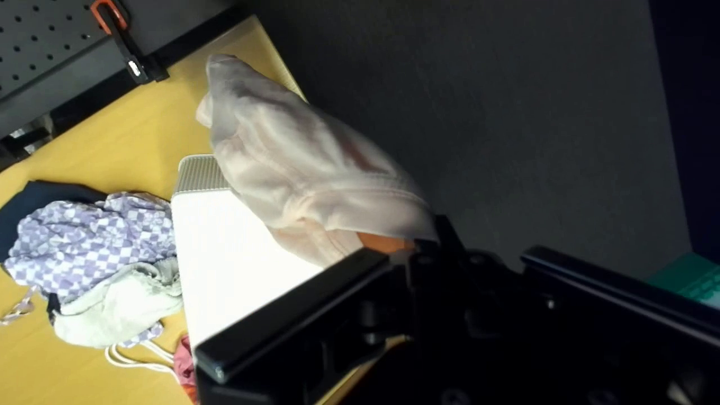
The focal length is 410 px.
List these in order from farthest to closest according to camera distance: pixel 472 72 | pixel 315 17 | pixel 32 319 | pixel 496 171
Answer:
pixel 496 171
pixel 472 72
pixel 315 17
pixel 32 319

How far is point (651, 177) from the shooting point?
199.9cm

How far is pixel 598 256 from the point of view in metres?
2.11

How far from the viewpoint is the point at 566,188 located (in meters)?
1.90

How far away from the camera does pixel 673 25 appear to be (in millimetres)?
1629

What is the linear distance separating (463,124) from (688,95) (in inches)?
38.45

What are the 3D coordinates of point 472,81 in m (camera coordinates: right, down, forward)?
(0.444, -0.473, 1.613)

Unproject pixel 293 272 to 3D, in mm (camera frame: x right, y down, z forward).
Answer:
(-106, 113, 665)

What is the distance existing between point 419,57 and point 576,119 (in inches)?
30.63

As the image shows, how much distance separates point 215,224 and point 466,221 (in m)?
1.42

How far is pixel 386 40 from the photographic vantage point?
1.48 metres

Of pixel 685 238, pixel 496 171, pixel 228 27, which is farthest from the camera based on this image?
pixel 685 238

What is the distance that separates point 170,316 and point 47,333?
21.2 cm

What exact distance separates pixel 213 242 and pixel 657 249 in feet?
7.90

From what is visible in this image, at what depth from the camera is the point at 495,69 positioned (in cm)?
161.4

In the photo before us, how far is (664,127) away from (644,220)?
481 millimetres

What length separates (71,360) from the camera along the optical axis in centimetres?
79.6

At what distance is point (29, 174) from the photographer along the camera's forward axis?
0.67m

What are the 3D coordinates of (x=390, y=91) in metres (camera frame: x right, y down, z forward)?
(0.119, -0.419, 1.552)

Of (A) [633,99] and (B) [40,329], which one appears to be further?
(A) [633,99]

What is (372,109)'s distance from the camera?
156.2 centimetres

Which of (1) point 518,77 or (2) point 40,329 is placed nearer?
(2) point 40,329

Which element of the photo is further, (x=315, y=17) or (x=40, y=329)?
(x=315, y=17)
